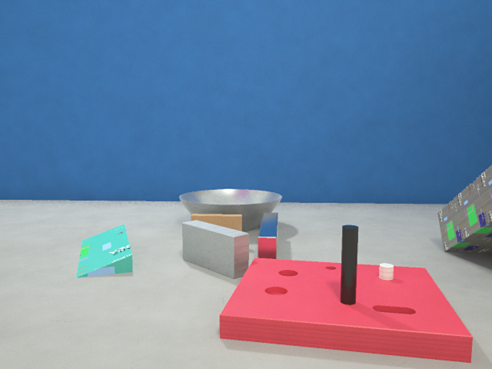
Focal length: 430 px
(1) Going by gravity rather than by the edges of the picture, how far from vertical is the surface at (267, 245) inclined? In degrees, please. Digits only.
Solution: 0
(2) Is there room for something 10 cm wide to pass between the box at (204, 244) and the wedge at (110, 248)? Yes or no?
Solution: No
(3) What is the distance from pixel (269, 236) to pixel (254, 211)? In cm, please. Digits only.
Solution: 13
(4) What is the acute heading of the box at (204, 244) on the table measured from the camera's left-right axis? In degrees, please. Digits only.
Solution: 47
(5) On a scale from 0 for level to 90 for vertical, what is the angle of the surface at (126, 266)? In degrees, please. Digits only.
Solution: 90
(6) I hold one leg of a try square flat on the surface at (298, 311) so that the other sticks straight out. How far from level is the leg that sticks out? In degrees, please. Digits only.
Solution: 90
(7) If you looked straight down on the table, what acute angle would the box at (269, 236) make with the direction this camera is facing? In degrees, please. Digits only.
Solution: 5
